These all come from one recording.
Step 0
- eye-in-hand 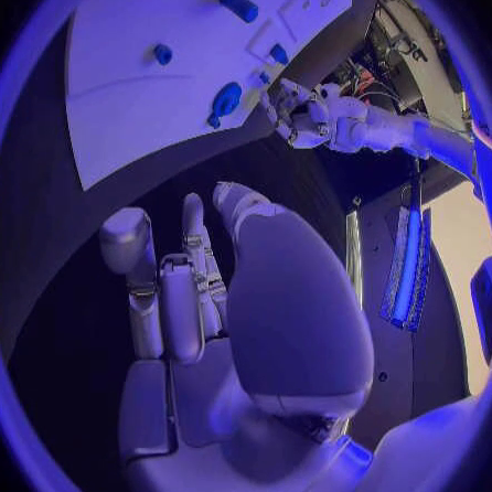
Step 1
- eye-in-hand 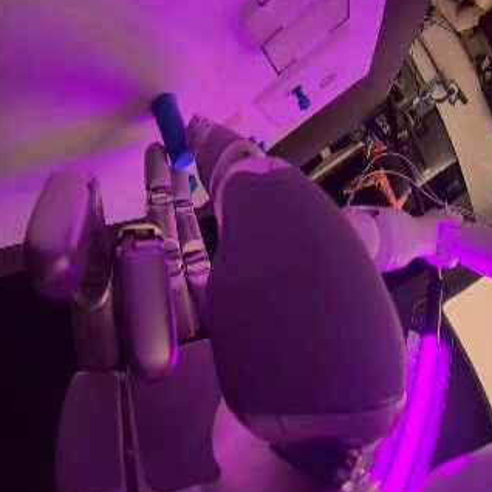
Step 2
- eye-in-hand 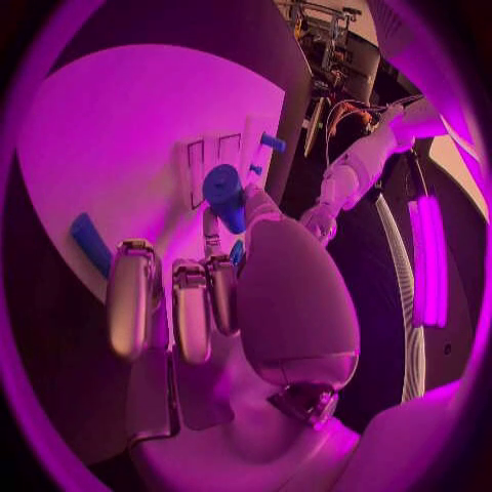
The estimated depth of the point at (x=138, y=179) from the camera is 8.3 cm.
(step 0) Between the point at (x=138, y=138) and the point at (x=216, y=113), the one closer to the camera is the point at (x=138, y=138).
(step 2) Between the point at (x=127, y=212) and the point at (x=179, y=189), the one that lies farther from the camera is the point at (x=179, y=189).
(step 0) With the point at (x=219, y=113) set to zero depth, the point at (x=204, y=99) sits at -3.9 cm.
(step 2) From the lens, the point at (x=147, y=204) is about 9.9 cm away.
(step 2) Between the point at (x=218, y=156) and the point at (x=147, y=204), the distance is 7.9 cm.
